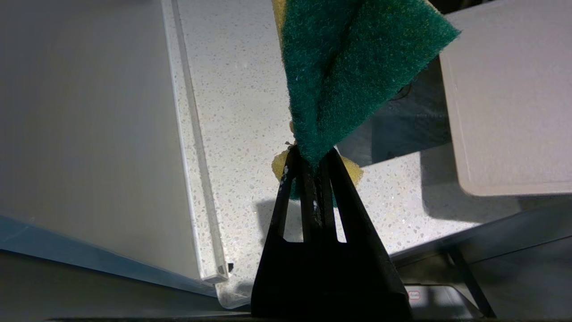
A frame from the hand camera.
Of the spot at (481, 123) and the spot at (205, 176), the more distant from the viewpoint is the spot at (205, 176).
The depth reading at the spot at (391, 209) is 30.9 cm.
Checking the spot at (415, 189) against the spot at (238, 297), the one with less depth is the spot at (238, 297).
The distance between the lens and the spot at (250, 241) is 29.7 cm.
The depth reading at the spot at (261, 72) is 41.6 cm.
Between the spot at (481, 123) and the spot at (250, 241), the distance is 24.5 cm.
